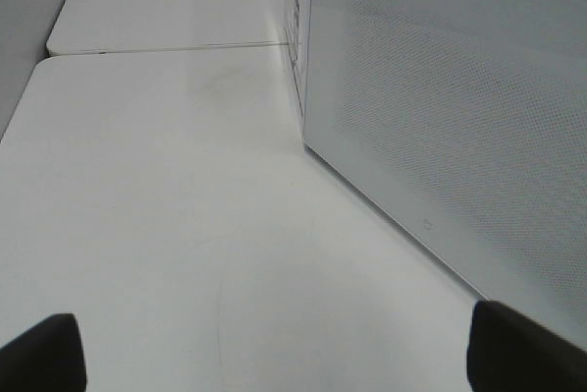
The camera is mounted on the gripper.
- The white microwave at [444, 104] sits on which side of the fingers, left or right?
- Right.
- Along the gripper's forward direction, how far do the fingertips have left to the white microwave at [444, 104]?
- 26.0cm.
